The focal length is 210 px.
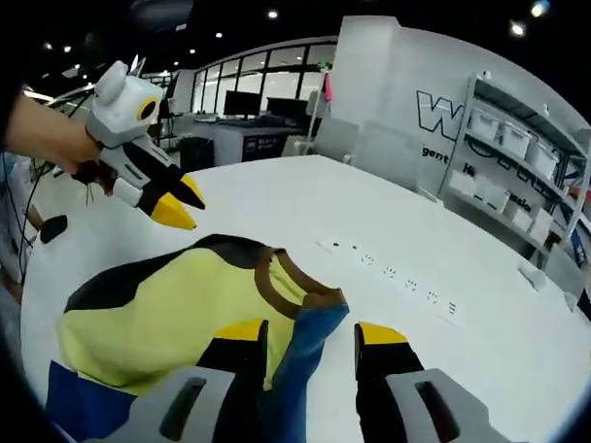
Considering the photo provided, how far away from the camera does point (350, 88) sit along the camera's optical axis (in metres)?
2.035

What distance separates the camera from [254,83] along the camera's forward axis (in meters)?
3.816

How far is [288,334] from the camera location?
0.185 m

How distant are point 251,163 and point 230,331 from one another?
0.676 metres

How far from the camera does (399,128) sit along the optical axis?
6.743ft

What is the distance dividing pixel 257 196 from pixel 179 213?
11.46 inches

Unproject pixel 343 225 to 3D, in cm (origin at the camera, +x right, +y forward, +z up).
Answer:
(9.7, 40.6, -0.9)

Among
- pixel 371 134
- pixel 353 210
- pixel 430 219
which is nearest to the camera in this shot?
pixel 353 210

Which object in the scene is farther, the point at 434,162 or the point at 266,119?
the point at 266,119

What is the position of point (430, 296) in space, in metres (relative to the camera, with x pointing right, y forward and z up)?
(0.210, 0.256, -0.117)

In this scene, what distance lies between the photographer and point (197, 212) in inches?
14.64

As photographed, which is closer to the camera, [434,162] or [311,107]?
[434,162]

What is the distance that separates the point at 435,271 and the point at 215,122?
2.590 meters

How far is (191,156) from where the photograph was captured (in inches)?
87.04

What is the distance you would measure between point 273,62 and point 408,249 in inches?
181.37

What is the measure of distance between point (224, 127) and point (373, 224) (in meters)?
2.153

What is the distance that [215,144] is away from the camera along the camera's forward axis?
7.282 ft

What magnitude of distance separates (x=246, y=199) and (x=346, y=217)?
0.223m

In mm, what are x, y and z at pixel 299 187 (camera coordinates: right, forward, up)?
(12, 556, 94)

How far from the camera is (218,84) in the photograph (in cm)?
448.3

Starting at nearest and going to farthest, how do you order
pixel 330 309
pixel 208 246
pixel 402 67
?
pixel 330 309 → pixel 208 246 → pixel 402 67

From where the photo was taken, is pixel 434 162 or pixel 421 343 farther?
pixel 434 162

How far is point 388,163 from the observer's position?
122.9 centimetres
